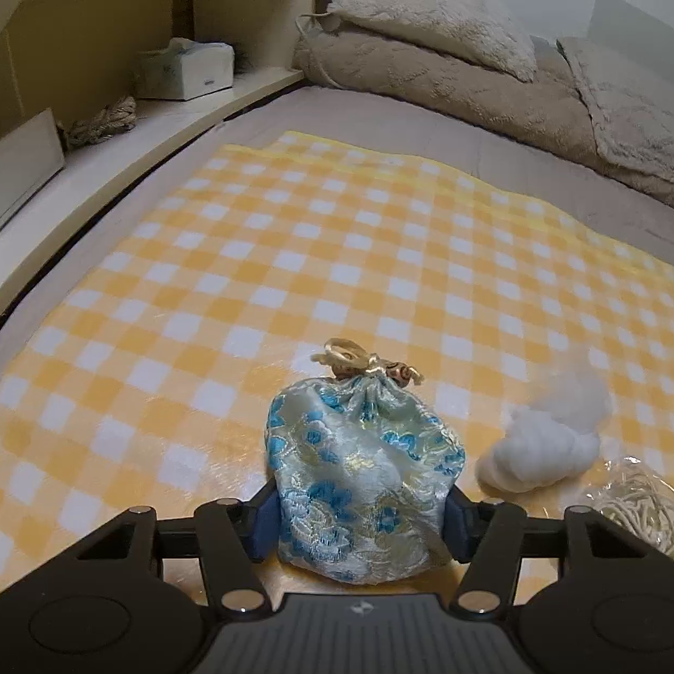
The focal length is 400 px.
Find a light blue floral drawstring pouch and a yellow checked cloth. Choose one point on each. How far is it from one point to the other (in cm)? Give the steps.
Light blue floral drawstring pouch: at (366, 465), depth ~ 12.3 cm
Yellow checked cloth: at (142, 388), depth ~ 18.3 cm
Gap in the image plane ~ 11.6 cm
Depth gap = 18.3 - 12.3 = 6.0 cm
Total distance = sqrt(gap in the image plane**2 + depth gap**2) = sqrt(11.6**2 + 6.0**2) = 13.1 cm
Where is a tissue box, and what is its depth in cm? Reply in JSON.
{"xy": [187, 68], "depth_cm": 36.7}
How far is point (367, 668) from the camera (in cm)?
4.6
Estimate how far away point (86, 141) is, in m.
0.310
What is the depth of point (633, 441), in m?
0.226
